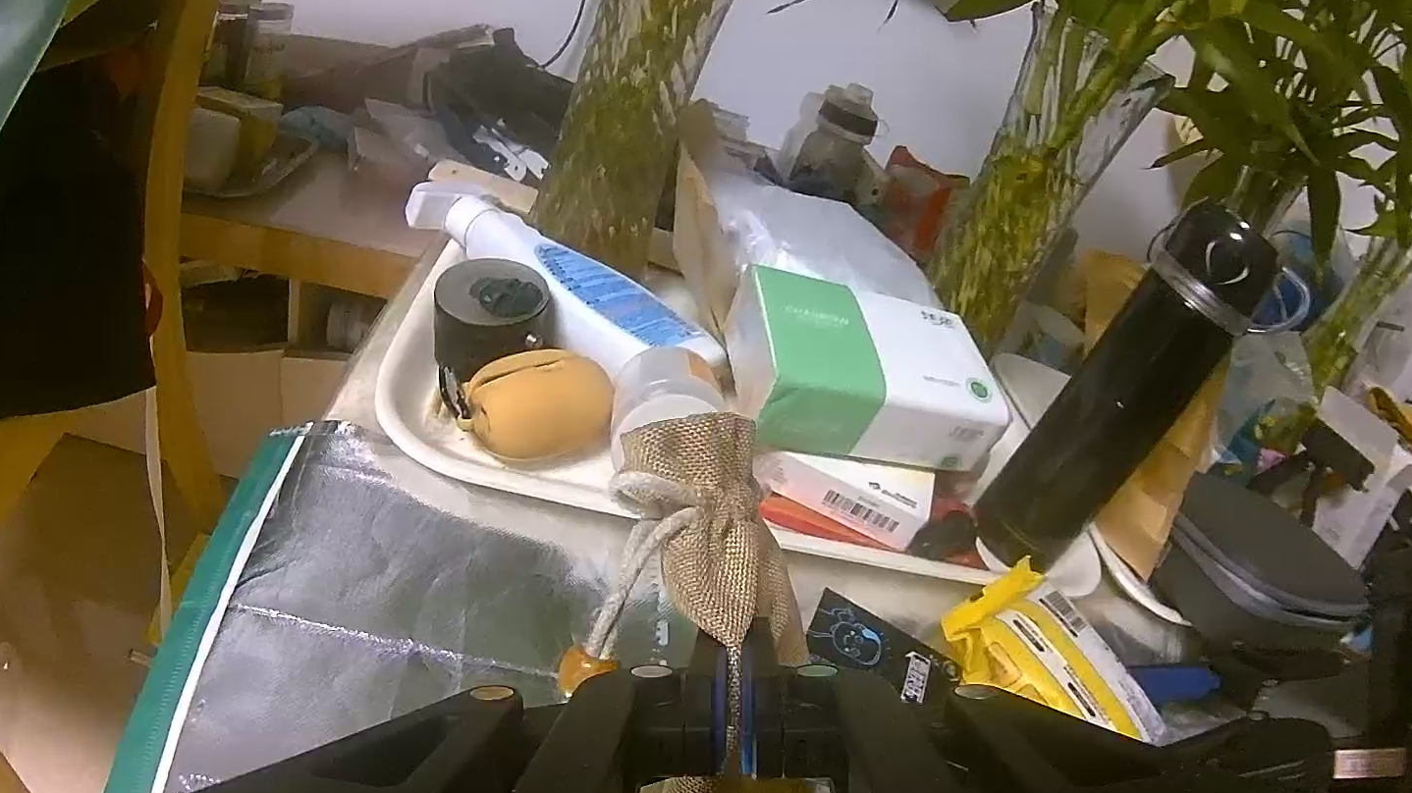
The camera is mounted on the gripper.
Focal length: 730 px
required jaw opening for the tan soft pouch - 2.5 in
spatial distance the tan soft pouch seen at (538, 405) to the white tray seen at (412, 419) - 2.4 in
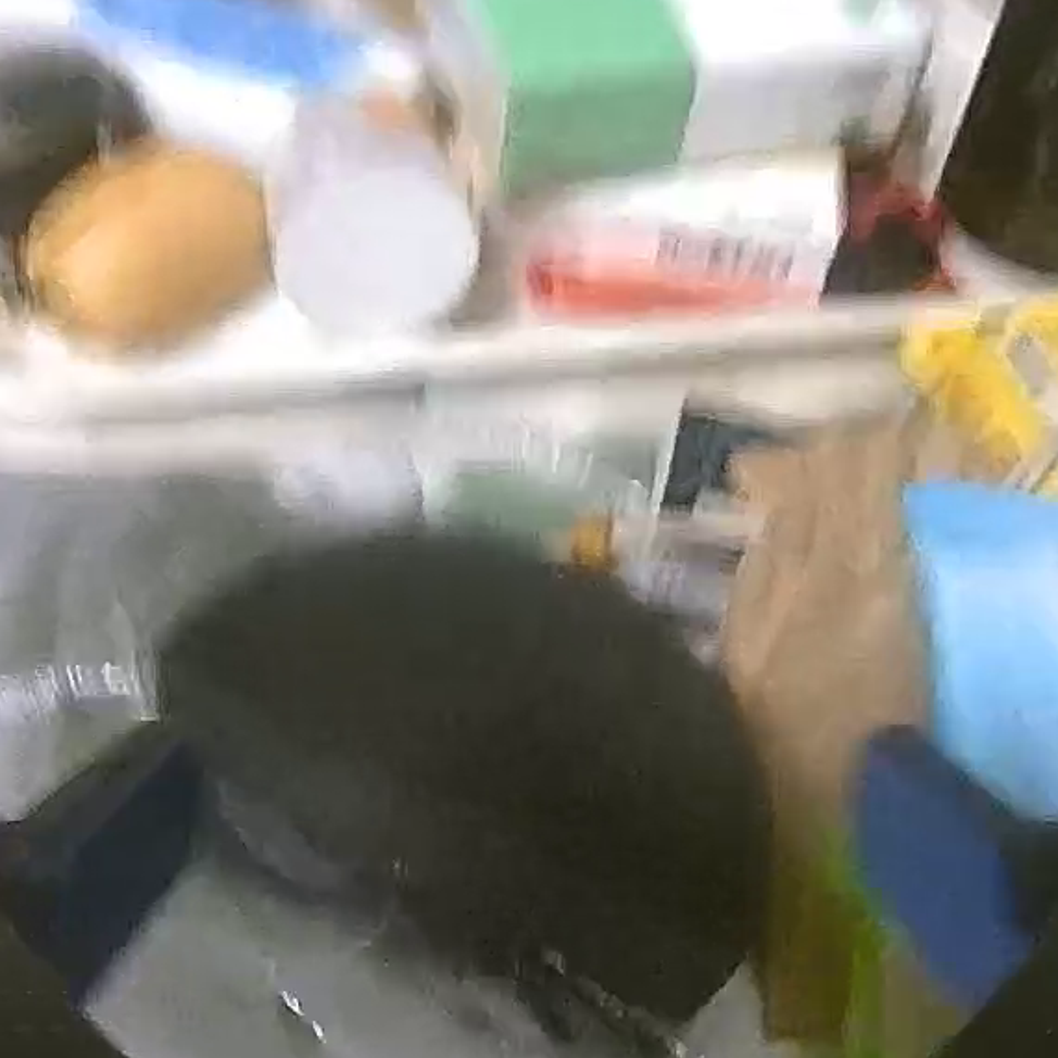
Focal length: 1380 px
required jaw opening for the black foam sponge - 3.2 in
